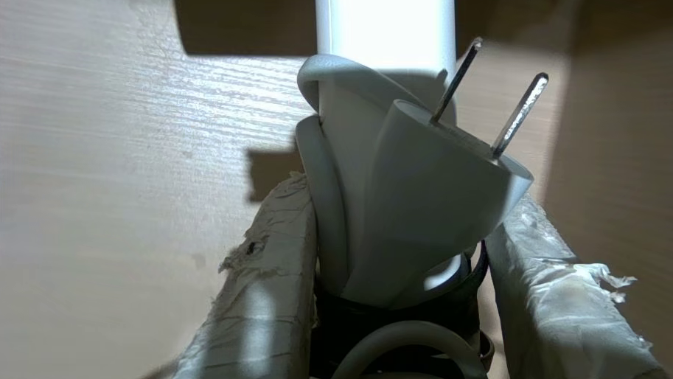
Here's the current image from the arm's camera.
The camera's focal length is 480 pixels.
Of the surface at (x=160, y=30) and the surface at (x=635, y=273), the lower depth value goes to the surface at (x=635, y=273).
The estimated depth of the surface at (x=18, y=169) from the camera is 18.9 cm.
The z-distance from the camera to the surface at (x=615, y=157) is 16.2 cm.
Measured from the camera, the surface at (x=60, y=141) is 19.0 cm away.
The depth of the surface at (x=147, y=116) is 19.3 cm.
